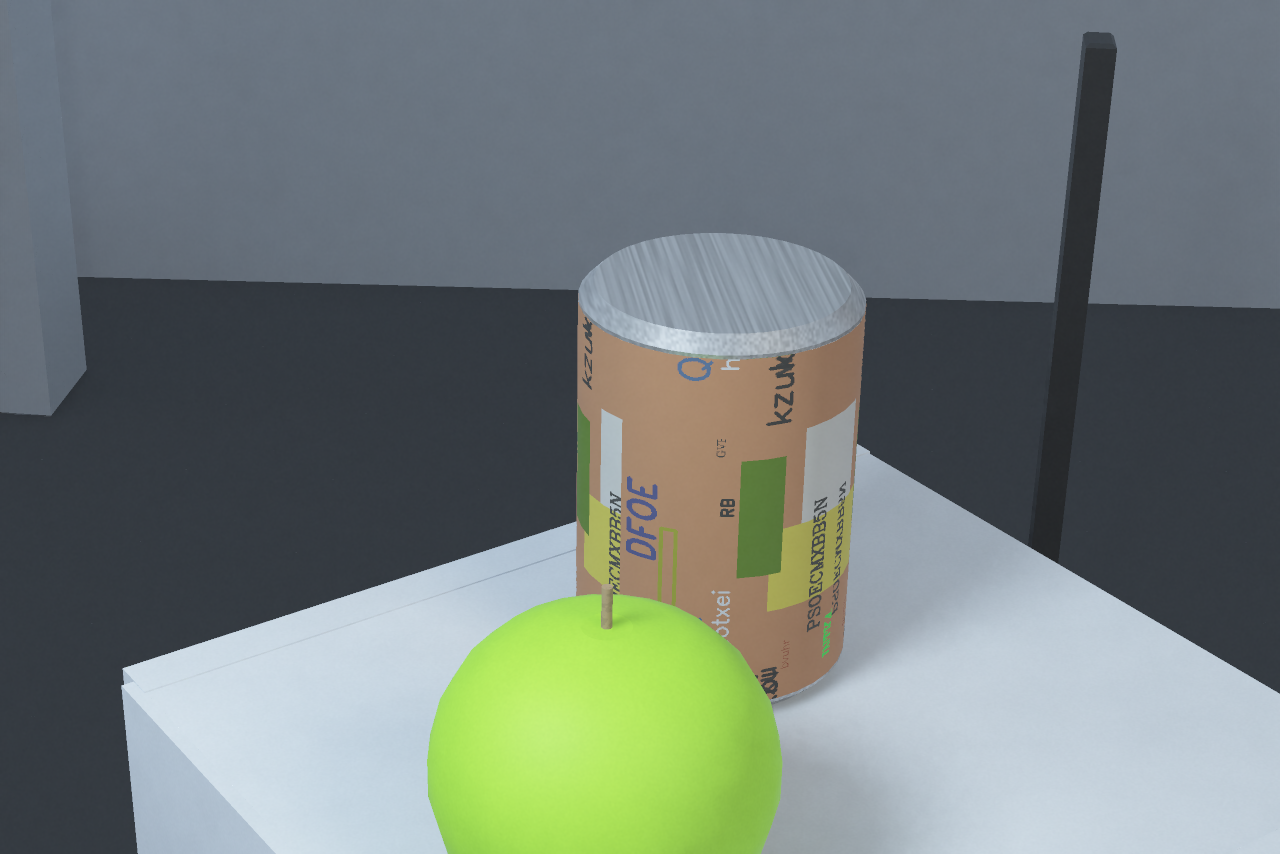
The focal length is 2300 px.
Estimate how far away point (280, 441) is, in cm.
341.5
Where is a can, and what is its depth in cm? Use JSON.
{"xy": [723, 441], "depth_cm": 56.9}
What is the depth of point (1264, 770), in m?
0.590
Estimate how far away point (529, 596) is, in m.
0.661
